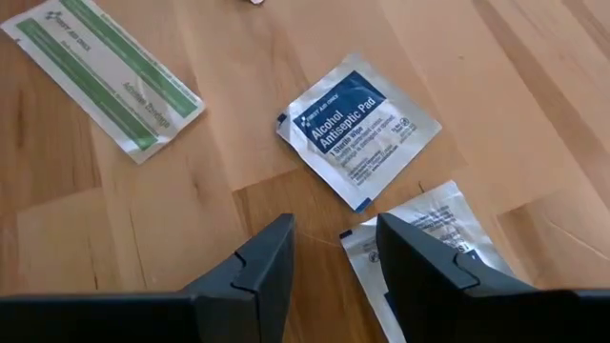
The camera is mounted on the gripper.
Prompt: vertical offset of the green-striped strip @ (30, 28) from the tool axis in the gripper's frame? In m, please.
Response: The gripper's vertical error to the green-striped strip @ (30, 28), expressed in its own frame, is 0.068 meters up.

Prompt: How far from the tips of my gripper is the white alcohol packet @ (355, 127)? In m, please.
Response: Around 0.042 meters to the white alcohol packet @ (355, 127).

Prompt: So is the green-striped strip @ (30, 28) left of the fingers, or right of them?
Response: Looks like left.

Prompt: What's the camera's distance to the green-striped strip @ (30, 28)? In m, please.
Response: Looks like 0.132 meters.

